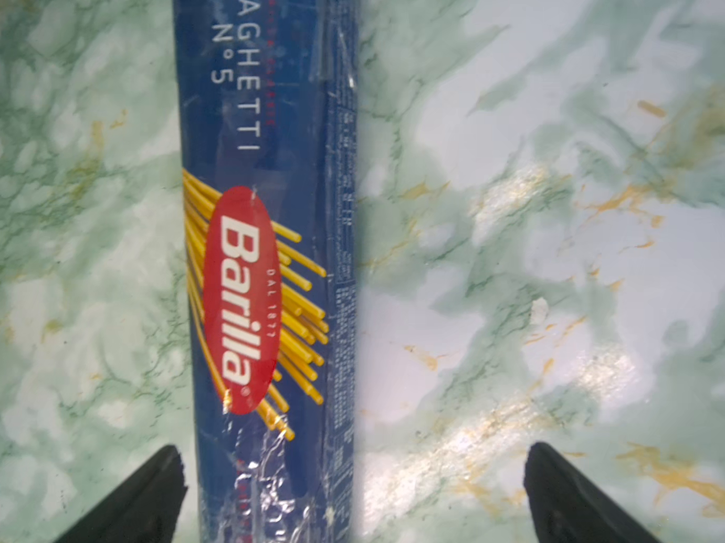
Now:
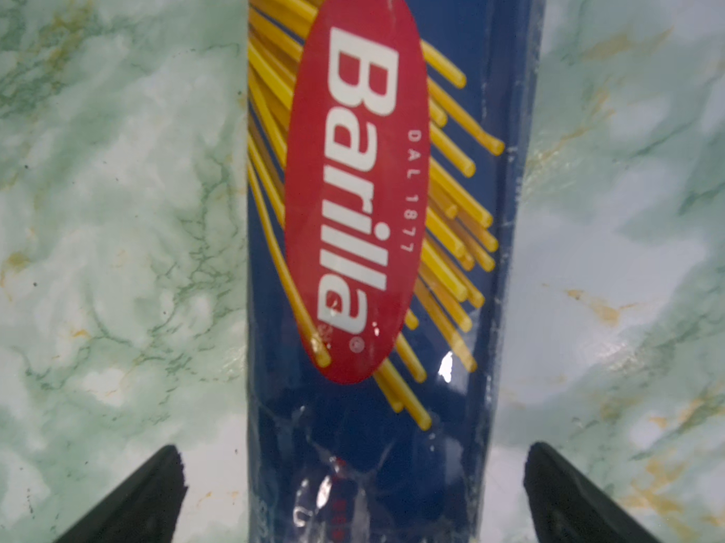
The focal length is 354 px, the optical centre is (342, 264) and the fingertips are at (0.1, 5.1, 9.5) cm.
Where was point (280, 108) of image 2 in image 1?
[199, 256]
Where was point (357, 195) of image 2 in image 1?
[240, 306]
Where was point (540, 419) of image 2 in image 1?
[397, 432]
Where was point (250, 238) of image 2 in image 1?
[190, 324]
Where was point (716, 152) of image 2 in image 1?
[483, 258]
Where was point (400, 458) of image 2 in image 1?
[276, 458]
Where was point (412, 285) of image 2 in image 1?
[276, 355]
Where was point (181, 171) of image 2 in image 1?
[159, 266]
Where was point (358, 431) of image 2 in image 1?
[250, 442]
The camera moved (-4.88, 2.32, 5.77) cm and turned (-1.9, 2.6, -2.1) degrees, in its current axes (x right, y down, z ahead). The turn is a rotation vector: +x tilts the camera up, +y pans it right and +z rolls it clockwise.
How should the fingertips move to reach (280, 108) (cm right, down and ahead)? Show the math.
In image 1: (199, 256)
Lens distortion: small
Without the rotation = (199, 256) rotated by (1.9, -2.6, 2.1) degrees = (180, 238)
Parallax in y = 238 - 108 = 130 px
Pixels from centre = 238 - 264 = -26 px
Depth = (focal length · move down - pixels from centre · move ahead) / parallax = (354 · 2.32 - (-26) · 5.77) / 130 = (821.28 - (-150.02)) / 130 = 971.3 / 130 = 7.5 cm
Right of the camera ≈ -1.3 cm
Down from the camera ≈ -3.1 cm
Offset = (right, down, depth) - fingertips = (-1.3, -3.1, 7.5) - (0.1, 5.1, 9.5) = (-1.4, -8.2, -2.0) cm
Between the fingers? no
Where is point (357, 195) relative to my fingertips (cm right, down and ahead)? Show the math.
In image 1: (240, 306)
Lens distortion: small
Without the rotation = (240, 306) rotated by (1.9, -2.6, 2.1) degrees = (221, 291)
Parallax in x = 221 - 357 = -136 px
Pixels from centre = 221 - 342 = -121 px
Depth = (focal length · move right - pixels from centre · move ahead) / parallax = (354 · (-4.88) - (-121) · 5.77) / (-136) = (-1727.52 - (-698.17)) / (-136) = -1029.35 / (-136) = 7.6 cm
Right of the camera = (x - centre x) · depth / focal length = (357 - 342) · 7.6 / 354 = 0.3 cm
Down from the camera = (y - centre y) · depth / focal length = (195 - 264) · 7.6 / 354 = -1.5 cm
Offset = (right, down, depth) - fingertips = (0.3, -1.5, 7.6) - (0.1, 5.1, 9.5) = (0.2, -6.6, -1.9) cm
Between the fingers? no
